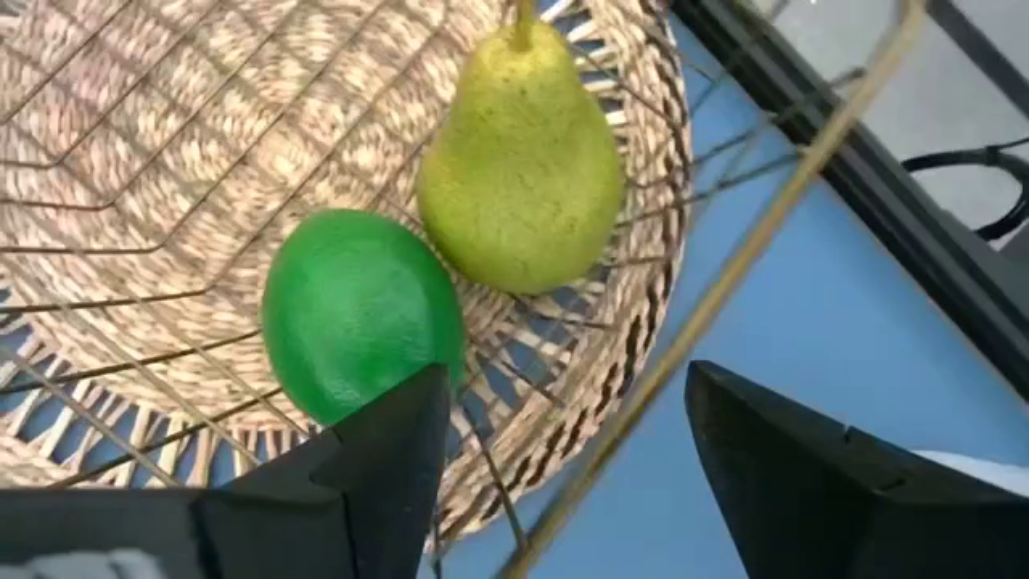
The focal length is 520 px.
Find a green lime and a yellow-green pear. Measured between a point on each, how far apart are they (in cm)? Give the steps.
Green lime: at (362, 314), depth ≈ 16.3 cm
Yellow-green pear: at (523, 153), depth ≈ 15.5 cm
Difference across the image ≈ 7.0 cm
Depth difference = 16.3 − 15.5 = 0.8 cm
Straight-line distance = √(difference across the image² + depth difference²) = √(7.0² + 0.8²) = 7.0 cm
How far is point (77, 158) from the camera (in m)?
0.226
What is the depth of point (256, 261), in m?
0.226
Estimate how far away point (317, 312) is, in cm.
16.5
